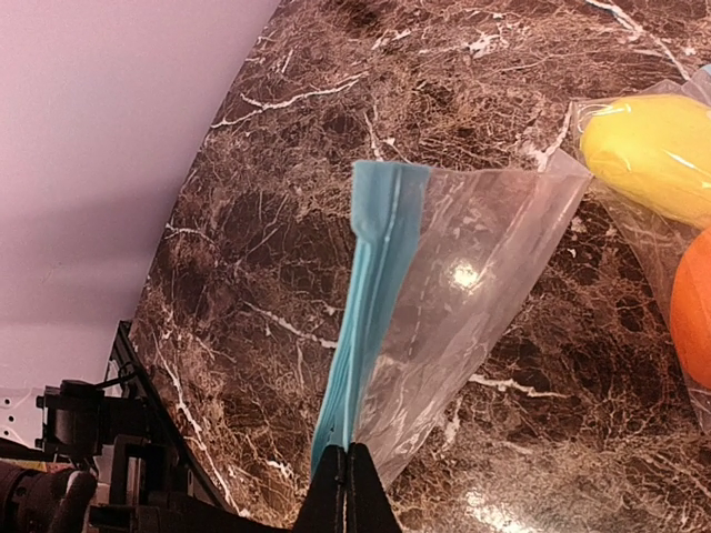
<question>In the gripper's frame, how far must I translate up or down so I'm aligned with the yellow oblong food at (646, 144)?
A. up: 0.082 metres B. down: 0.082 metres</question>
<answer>A</answer>
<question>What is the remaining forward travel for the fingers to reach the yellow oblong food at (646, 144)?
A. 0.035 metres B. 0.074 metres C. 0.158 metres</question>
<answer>B</answer>
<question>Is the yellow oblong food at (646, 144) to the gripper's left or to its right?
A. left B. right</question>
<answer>B</answer>
